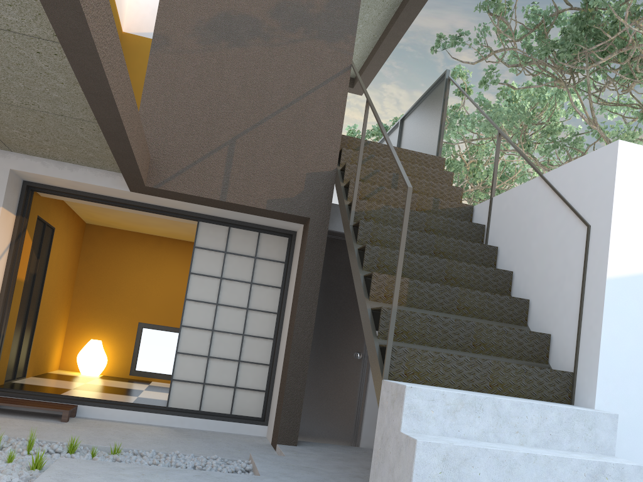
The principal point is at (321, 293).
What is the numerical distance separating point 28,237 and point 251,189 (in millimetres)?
2386

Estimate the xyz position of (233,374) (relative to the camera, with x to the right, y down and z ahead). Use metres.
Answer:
(-0.86, 0.80, 5.43)

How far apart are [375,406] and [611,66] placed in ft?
54.1

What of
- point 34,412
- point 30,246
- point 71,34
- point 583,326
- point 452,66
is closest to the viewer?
point 71,34

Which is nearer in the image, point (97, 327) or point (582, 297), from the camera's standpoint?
point (582, 297)

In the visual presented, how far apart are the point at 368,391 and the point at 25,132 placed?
357cm

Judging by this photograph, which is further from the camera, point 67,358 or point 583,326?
point 67,358

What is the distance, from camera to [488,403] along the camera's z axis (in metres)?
2.66

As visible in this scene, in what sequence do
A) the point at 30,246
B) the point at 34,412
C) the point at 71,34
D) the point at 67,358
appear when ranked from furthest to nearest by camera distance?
the point at 67,358, the point at 30,246, the point at 34,412, the point at 71,34

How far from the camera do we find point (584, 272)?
3.21m

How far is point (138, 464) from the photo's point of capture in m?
3.60

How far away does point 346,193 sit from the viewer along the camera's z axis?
472 cm

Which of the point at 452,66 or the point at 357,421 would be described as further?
the point at 452,66

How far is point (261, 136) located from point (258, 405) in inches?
101

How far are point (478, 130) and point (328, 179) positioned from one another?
2423 mm

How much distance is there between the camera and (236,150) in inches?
189

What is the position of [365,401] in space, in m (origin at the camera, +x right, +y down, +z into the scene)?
(0.42, 1.03, 5.25)

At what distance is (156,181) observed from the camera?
4.64 meters

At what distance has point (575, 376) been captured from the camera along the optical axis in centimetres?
315

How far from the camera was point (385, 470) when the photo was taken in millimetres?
2662

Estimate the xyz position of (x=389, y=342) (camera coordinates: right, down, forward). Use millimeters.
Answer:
(356, 258, 2920)

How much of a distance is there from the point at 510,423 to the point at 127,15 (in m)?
8.10

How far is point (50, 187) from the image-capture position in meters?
5.09
